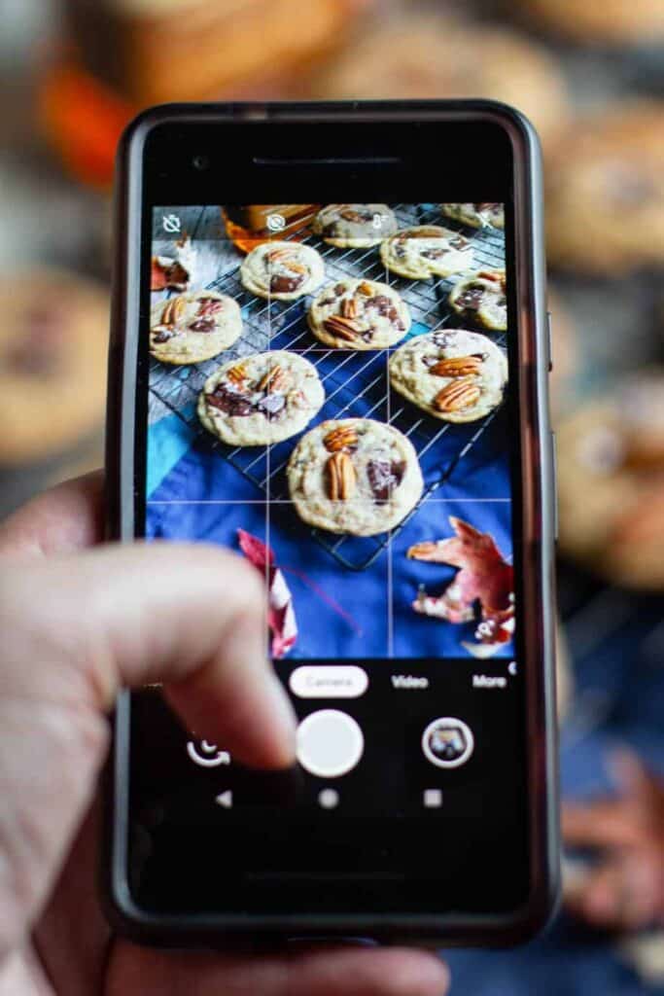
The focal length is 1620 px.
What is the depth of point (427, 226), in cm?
31.2
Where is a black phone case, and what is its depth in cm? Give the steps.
Position in the image: (532, 543)
Endpoints: (340, 107), (359, 931)
Size in the image = √((359 − 340)² + (931 − 107)²) = 824 px
Real size ≈ 15.2 cm
Distance from the camera = focal length × real size / size in the image = 1620 × 15.2 / 824 = 29.9 cm
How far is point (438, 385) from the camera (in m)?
0.305
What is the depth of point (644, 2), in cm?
49.1
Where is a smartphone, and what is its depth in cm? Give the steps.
Position in the image: (344, 513)
Endpoints: (327, 107), (363, 931)
Size in the image = √((363 − 327)² + (931 − 107)²) = 825 px
Real size ≈ 15.3 cm
Distance from the camera = focal length × real size / size in the image = 1620 × 15.3 / 825 = 30.0 cm
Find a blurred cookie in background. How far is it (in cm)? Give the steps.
Position in the image: (448, 69)
Endpoints: (336, 56), (562, 81)
Size in the image = √((562 − 336)² + (81 − 56)²) = 227 px
Real size ≈ 6.8 cm
Distance from the camera = focal length × real size / size in the image = 1620 × 6.8 / 227 = 48.5 cm
